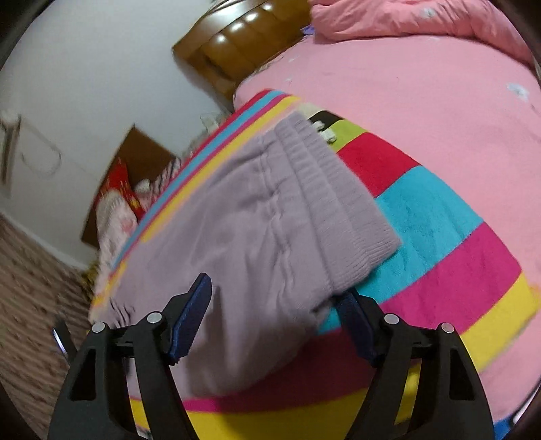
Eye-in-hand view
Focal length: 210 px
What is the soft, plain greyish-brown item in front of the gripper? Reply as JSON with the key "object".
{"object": "folded cloth or garment"}
I want to know how far the striped blanket at x=440, y=256 is from the camera. (in cm) Number only.
9.0
Which of these two is further from the camera: the pink sheet at x=423, y=94, the spot at x=256, y=220?
pink sheet
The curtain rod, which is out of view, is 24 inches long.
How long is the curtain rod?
24 inches
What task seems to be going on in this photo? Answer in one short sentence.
A gripper seems to be handling or folding a piece of fabric.
The spot at x=331, y=189 — depth? (in cm) Number only.
13.0
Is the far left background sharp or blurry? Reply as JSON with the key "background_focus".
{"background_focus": "blurry"}
